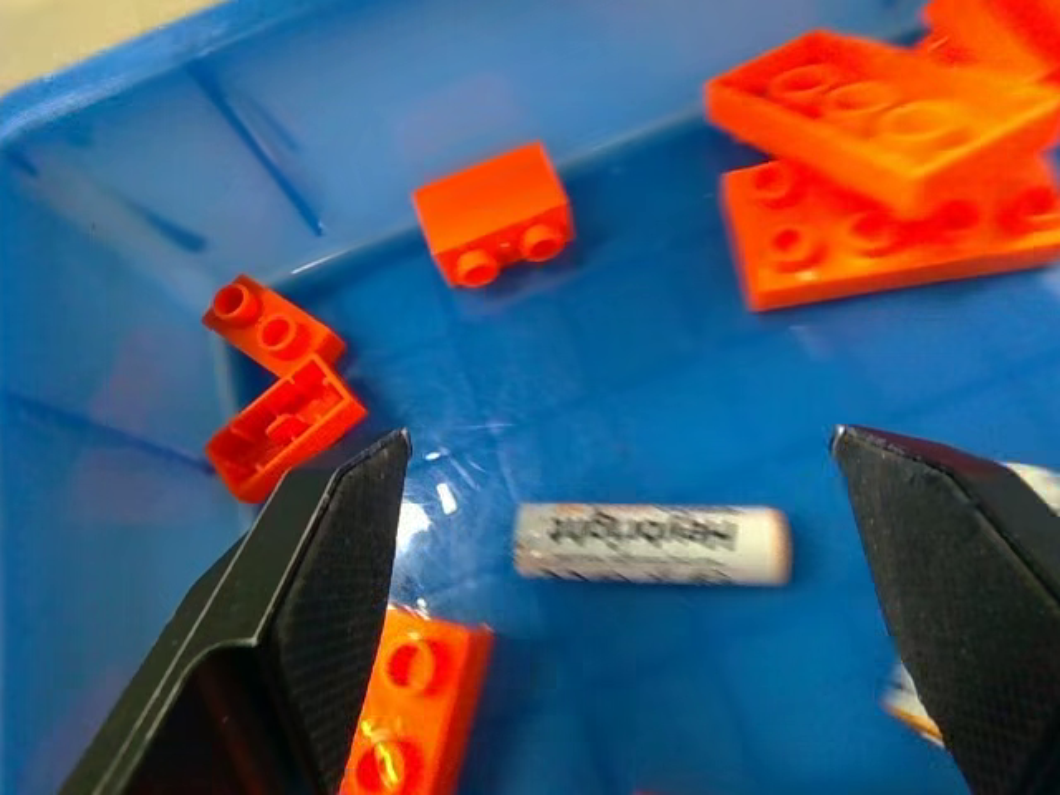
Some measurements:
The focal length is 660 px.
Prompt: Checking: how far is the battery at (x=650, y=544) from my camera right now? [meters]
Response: About 0.127 meters

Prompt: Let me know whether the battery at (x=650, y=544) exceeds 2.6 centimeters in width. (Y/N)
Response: N

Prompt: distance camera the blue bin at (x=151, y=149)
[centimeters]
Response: About 13.1 centimeters

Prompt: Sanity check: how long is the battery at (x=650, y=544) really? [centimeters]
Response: About 5.3 centimeters

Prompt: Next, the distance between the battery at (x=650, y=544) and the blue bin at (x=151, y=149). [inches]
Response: About 5.0 inches

